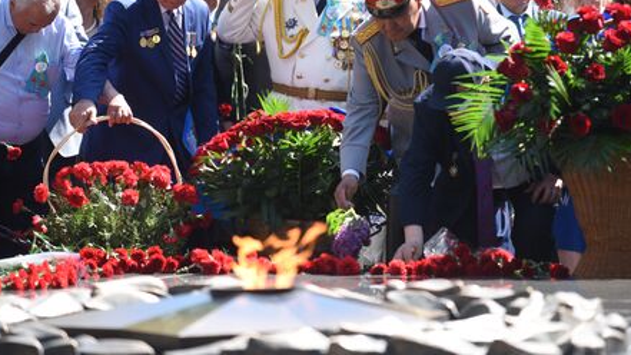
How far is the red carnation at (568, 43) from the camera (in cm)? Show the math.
Edges: (554, 42), (578, 42)
Actual span ~ 8.8 cm
Span in the image = 578 - 554 = 24 px
Focal length ~ 3920 px
Distance from the camera = focal length * actual span / span in the image = 3920 * 8.8 / 24 = 1437.3 cm
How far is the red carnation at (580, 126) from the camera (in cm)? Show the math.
Edges: (581, 112), (581, 137)
Actual span ~ 8.7 cm
Span in the image = 137 - 112 = 25 px
Distance from the camera = focal length * actual span / span in the image = 3920 * 8.7 / 25 = 1364.2 cm
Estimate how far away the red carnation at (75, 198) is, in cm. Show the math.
Edges: (71, 187), (81, 207)
Actual span ~ 9.8 cm
Span in the image = sqrt((81 - 71)**2 + (207 - 187)**2) = 22 px
Distance from the camera = focal length * actual span / span in the image = 3920 * 9.8 / 22 = 1746.2 cm
